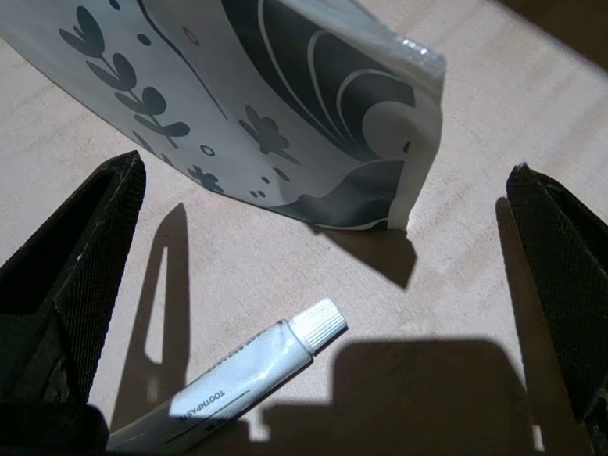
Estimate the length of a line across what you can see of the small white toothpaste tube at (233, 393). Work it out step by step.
Actual size: about 1.4 cm
Edge pixels: (214, 365), (246, 412)
Apparent size = sqrt((246 - 214)^2 + (412 - 365)^2) = 57 px
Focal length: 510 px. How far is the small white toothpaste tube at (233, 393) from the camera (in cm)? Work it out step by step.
Distance from the camera = focal length * actual size / apparent size = 510 * 1.4 / 57 = 12.5 cm
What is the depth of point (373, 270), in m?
0.14
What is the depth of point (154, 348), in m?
0.14
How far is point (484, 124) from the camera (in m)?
0.15
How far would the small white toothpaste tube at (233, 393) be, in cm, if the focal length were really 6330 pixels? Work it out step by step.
Distance from the camera = focal length * actual size / apparent size = 6330 * 1.4 / 57 = 155.5 cm
